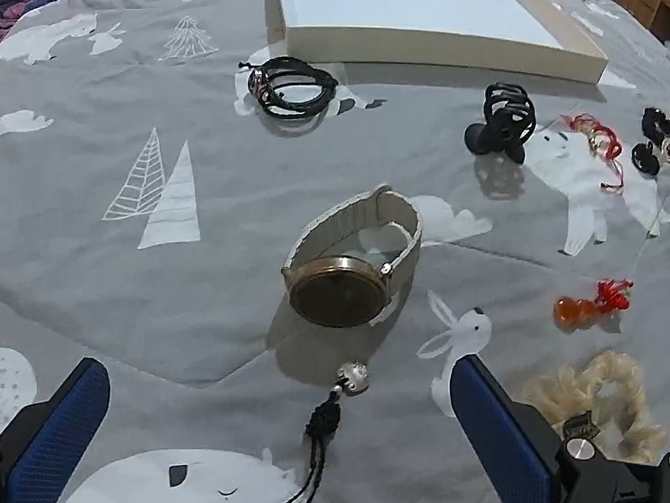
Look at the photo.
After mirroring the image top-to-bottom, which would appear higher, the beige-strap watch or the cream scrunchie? the cream scrunchie
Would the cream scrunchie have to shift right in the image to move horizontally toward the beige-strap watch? no
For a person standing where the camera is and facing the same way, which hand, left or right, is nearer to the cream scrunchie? right
